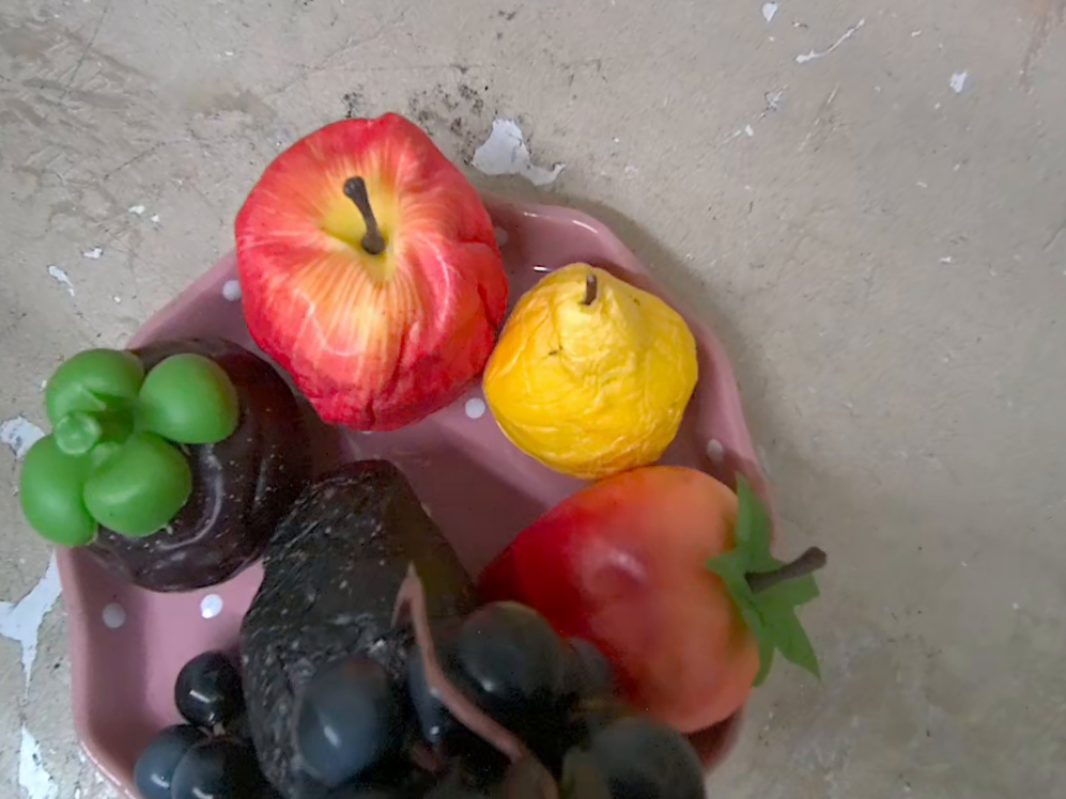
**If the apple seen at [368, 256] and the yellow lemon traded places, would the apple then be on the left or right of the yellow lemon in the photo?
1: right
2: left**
1

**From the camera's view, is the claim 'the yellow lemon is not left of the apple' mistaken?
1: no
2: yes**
1

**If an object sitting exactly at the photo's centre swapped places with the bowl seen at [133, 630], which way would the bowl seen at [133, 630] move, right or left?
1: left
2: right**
2

